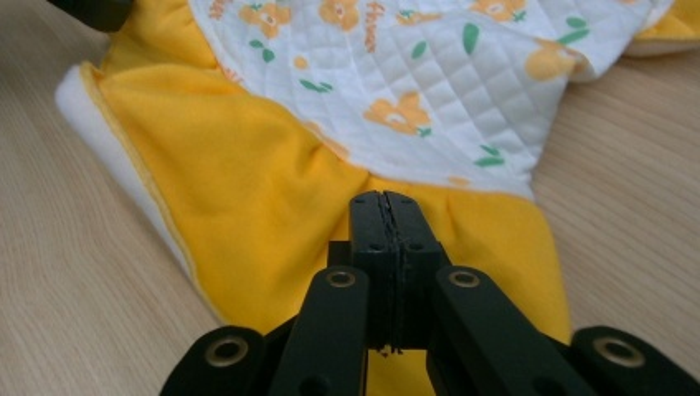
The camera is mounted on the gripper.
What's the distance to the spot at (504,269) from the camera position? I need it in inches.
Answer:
3.6 in.
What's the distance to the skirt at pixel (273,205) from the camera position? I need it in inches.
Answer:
4.3 in.
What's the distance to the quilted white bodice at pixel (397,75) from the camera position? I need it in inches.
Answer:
6.3 in.
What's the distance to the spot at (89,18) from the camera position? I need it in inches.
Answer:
6.9 in.
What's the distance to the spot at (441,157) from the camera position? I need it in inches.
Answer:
5.3 in.
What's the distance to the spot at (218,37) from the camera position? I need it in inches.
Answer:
6.8 in.
